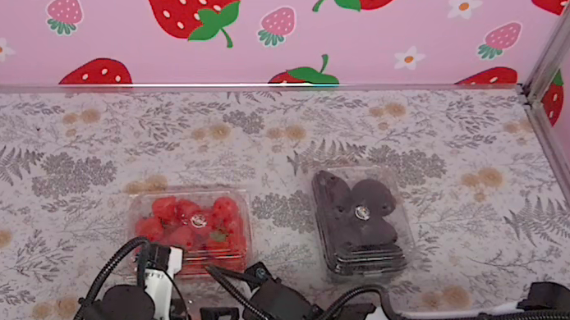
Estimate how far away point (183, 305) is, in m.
0.835
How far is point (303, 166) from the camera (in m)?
1.118
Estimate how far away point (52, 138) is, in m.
1.157
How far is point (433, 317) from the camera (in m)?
0.580
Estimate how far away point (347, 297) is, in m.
0.702
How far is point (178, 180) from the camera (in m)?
1.096
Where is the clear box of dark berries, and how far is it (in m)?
(363, 233), 0.956 m
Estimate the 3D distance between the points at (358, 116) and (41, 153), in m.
0.623
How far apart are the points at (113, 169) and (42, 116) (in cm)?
20.7
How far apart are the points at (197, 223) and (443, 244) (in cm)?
42.2
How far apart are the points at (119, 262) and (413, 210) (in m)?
0.627
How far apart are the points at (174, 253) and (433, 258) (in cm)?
48.3
